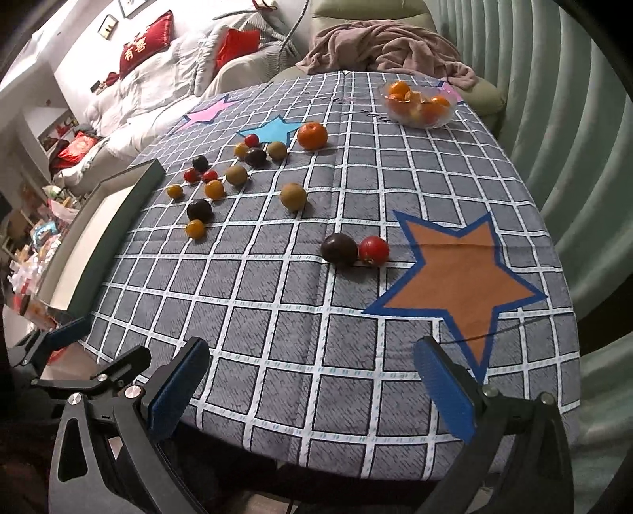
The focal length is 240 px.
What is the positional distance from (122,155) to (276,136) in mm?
1642

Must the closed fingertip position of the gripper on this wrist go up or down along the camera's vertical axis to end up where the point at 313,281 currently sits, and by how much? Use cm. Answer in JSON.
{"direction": "up", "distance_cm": 2.8}

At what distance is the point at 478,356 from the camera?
13.2cm

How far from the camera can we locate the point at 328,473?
0.370 ft

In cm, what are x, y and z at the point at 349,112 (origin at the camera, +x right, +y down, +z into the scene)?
(6.5, -26.2, 34.1)

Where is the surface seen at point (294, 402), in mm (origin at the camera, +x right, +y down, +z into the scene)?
(-10, 85, 140)

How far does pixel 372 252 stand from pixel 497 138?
1021 millimetres

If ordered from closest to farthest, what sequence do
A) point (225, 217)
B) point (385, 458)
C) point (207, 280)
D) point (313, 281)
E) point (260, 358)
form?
point (385, 458) → point (260, 358) → point (313, 281) → point (207, 280) → point (225, 217)

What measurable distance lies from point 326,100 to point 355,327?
0.435 meters

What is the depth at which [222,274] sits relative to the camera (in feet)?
0.678

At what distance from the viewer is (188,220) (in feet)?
0.847

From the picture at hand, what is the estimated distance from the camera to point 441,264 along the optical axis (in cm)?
17.5

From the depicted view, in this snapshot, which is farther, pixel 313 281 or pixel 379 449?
pixel 313 281

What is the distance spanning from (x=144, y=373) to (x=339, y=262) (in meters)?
0.194

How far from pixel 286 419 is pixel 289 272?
0.366 feet

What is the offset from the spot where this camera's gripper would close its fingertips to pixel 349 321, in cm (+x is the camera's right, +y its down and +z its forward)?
(2.6, -0.1, 3.5)

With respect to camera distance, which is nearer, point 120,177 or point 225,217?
point 225,217

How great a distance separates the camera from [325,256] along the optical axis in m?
0.184

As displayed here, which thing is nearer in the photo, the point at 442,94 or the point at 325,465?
the point at 325,465

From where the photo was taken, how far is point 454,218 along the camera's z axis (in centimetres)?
19.6

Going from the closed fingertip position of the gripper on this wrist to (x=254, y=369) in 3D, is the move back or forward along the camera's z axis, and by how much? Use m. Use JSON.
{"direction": "forward", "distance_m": 0.028}

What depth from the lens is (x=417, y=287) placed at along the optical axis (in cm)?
17.0

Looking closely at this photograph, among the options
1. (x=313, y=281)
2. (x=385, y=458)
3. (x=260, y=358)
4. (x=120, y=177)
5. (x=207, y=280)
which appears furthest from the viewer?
(x=120, y=177)

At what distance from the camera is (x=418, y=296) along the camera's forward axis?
166 mm

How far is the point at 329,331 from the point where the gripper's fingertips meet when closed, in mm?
36

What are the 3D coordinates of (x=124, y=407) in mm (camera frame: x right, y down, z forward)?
(-61, 45, 52)

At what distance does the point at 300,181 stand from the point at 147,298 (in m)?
0.205
